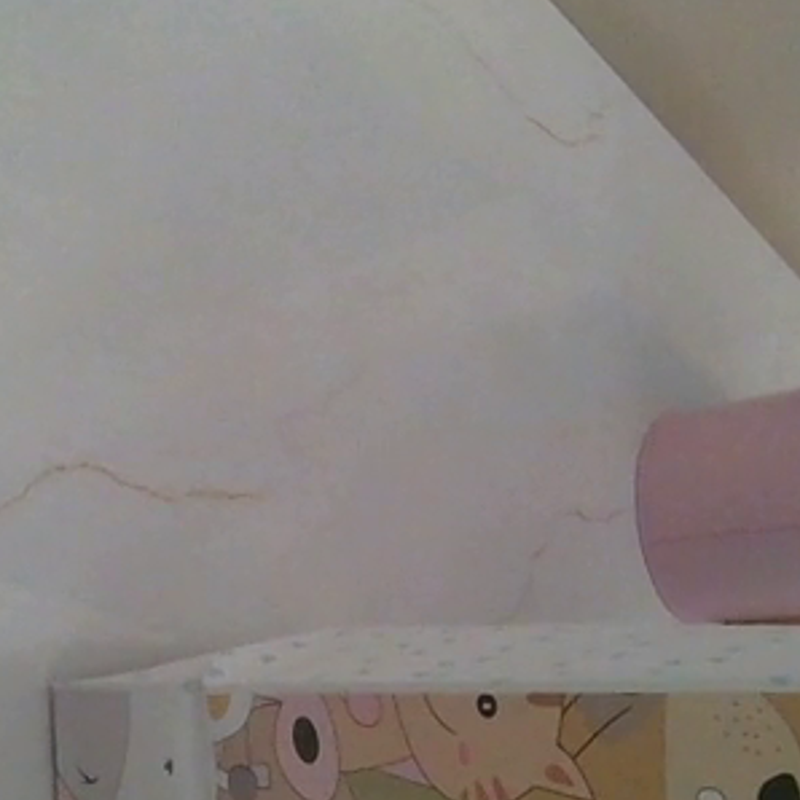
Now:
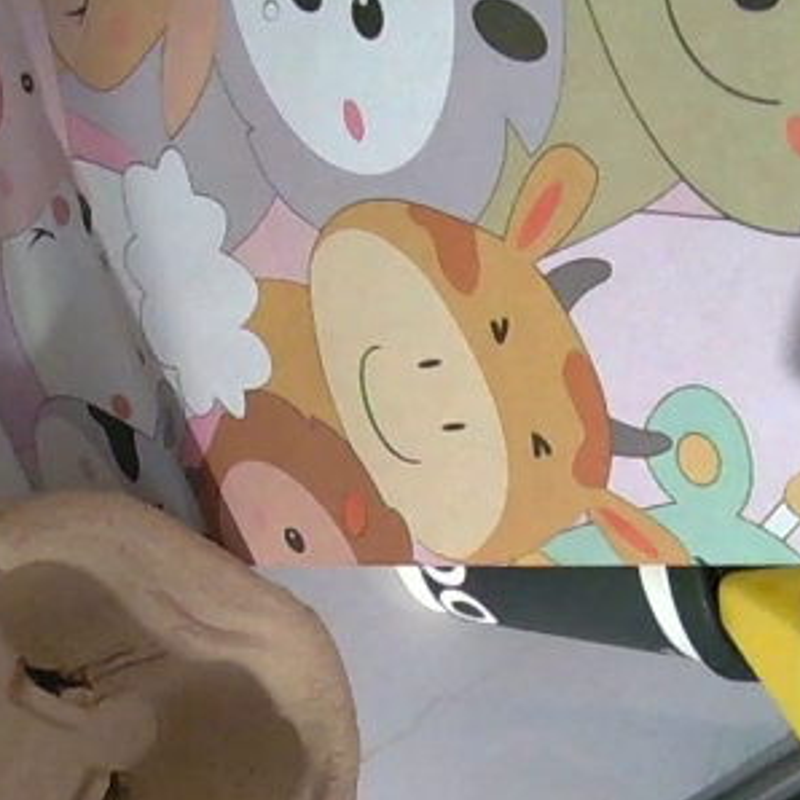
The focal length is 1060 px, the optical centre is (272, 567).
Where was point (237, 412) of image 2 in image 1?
out of view
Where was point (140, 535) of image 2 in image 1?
out of view
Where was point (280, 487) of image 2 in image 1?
out of view
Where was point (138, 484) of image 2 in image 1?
out of view
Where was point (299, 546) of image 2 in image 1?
out of view
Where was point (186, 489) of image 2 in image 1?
out of view
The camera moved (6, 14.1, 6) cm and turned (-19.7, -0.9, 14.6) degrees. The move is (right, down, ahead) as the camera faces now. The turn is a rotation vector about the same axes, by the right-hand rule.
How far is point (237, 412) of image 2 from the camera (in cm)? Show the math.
In image 1: out of view, so can't triangulate
Depth by eye ≈ 19.1 cm
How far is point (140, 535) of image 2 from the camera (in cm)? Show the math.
In image 1: out of view, so can't triangulate
Depth by eye ≈ 19.1 cm
